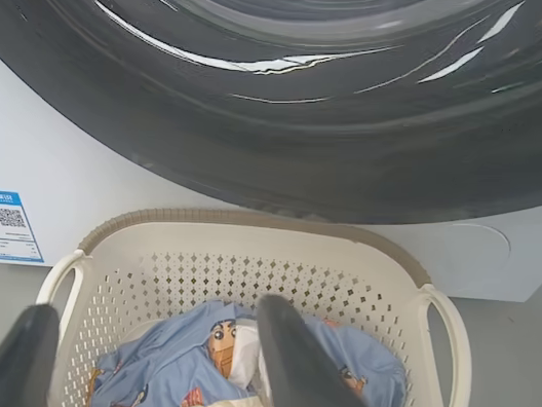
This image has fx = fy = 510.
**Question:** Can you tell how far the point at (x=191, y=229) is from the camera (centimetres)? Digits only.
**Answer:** 44.2

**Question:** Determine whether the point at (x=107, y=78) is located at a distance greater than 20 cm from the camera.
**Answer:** Yes.

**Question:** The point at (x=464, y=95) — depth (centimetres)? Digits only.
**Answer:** 32.4

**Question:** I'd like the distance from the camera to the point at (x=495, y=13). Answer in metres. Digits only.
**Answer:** 0.304

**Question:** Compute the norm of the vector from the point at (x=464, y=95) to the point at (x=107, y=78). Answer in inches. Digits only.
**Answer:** 8.5

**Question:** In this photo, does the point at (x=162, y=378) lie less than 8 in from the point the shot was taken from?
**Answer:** No.

